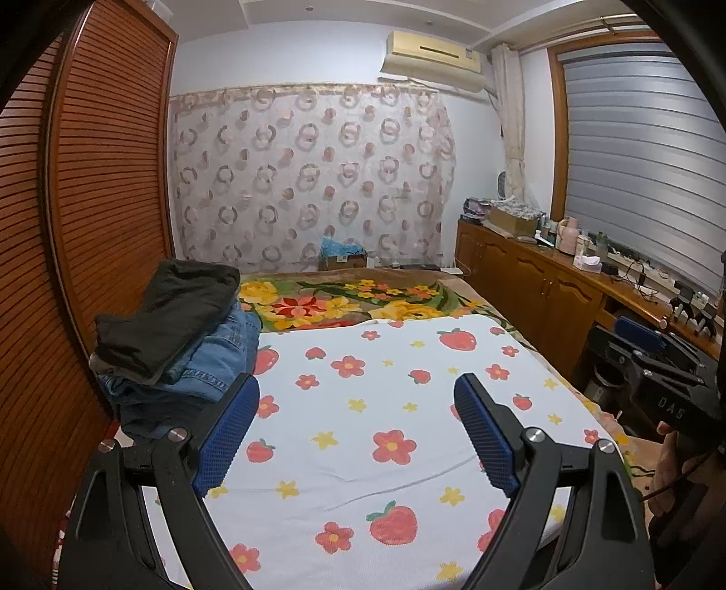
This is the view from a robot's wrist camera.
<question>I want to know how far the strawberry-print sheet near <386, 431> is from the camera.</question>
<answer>0.32 m</answer>
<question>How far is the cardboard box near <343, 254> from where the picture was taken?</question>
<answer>2.03 m</answer>
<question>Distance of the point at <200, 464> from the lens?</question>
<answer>0.06 m</answer>
